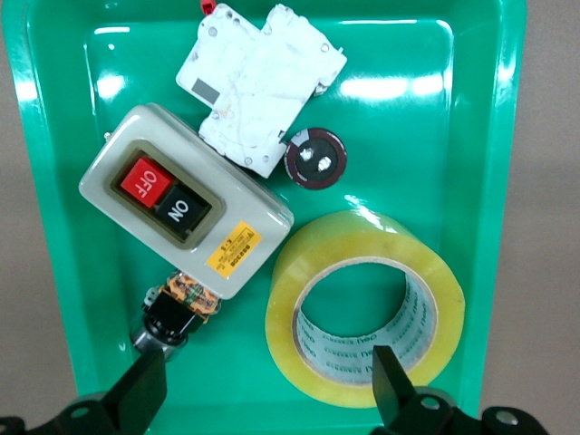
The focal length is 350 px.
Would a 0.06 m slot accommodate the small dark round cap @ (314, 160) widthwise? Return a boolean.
True

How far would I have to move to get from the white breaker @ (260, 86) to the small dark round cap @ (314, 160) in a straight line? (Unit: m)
0.047 m.

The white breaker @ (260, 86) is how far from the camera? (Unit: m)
0.176 m.

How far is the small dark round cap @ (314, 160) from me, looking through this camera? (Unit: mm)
171 mm.

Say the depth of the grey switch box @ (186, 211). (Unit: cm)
17.2 cm.

